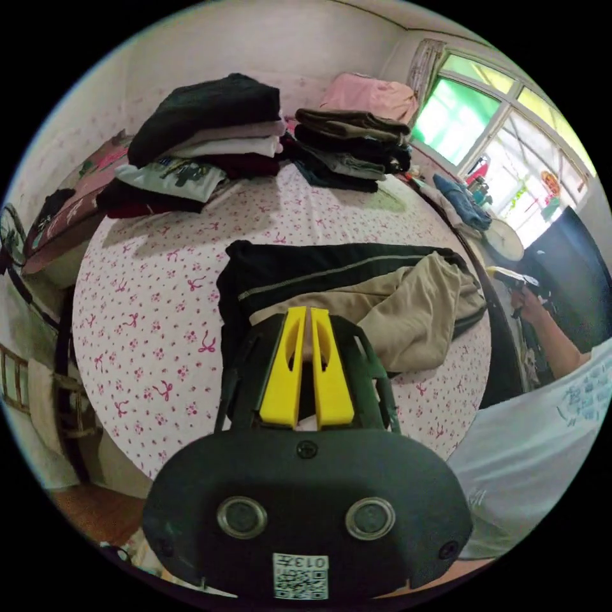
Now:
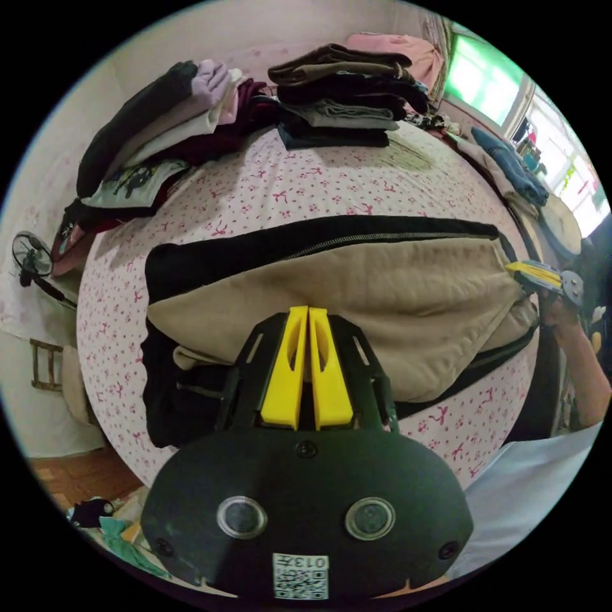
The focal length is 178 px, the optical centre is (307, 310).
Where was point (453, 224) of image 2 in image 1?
[425, 249]
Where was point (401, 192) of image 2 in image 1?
[390, 228]
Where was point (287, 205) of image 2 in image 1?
[326, 230]
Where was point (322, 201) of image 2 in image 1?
[348, 230]
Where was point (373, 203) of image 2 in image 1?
[377, 235]
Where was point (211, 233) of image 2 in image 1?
[272, 240]
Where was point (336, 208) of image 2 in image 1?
[357, 236]
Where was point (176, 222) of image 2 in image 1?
[228, 224]
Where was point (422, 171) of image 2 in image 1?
[400, 213]
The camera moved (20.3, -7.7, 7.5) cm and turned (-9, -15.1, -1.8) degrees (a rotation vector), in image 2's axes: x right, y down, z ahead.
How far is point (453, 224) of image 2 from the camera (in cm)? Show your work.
Match in image 1: (425, 249)
Lens distortion: too large to triangulate
Estimated depth ~ 24.9 cm
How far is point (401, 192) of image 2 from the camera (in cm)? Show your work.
Match in image 1: (390, 228)
Lens distortion: too large to triangulate
Estimated depth ~ 31.0 cm
